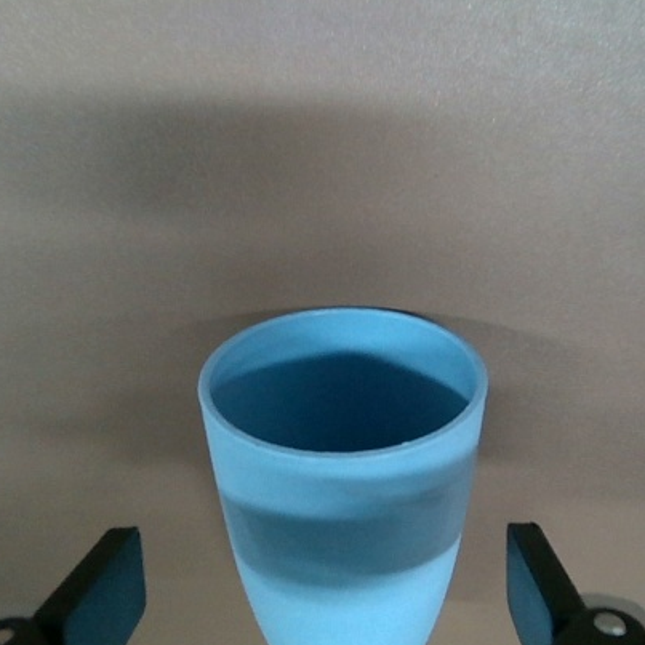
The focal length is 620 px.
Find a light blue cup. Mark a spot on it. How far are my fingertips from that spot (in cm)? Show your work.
Where the fingertips would meet: at (326, 538), depth ≈ 16.4 cm
Light blue cup: at (343, 413), depth ≈ 21.8 cm
Forward = object depth − fingertip depth = 21.8 − 16.4 = 5.4 cm
Right of the fingertips ≈ 0.2 cm
Down from the fingertips ≈ -2.4 cm
Straight-line distance = √(forward² + right² + down²) = √(5.4² + 0.2² + (-2.4)²) = 5.9 cm
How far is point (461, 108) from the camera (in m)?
0.180
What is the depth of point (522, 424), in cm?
21.6
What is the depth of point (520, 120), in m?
0.181
